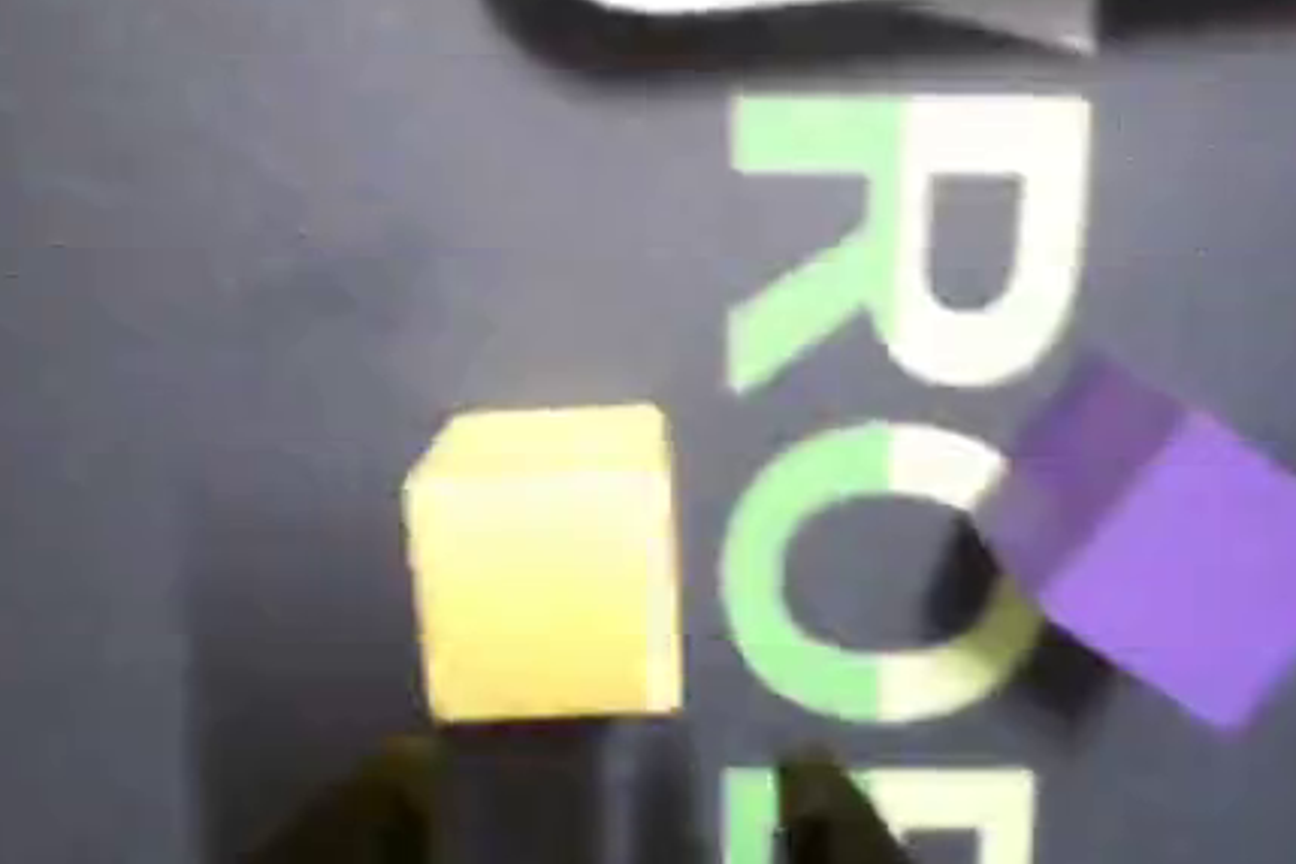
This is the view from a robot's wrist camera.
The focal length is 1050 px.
the green lettering at column 904, row 273 range from camera	0.141 m.
the yellow block at column 548, row 563 width (real)	0.029 m.
the purple block at column 1188, row 551 distance from the green lettering at column 904, row 273	0.048 m.
